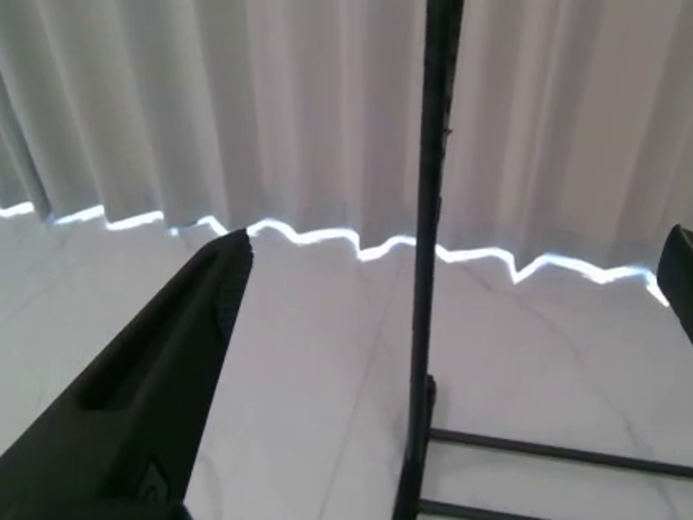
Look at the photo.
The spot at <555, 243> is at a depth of 54.2 inches.
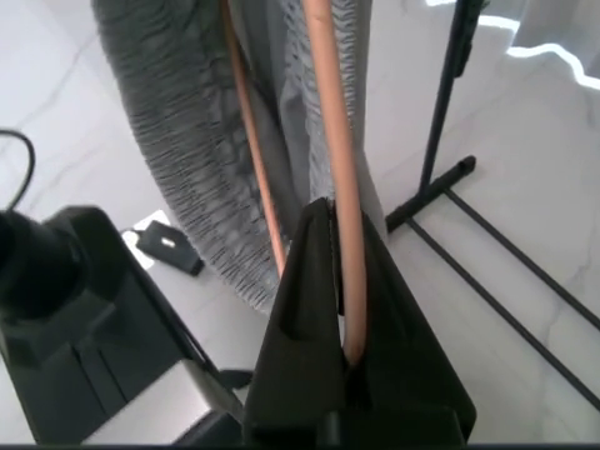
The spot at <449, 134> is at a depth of 48.9 inches.
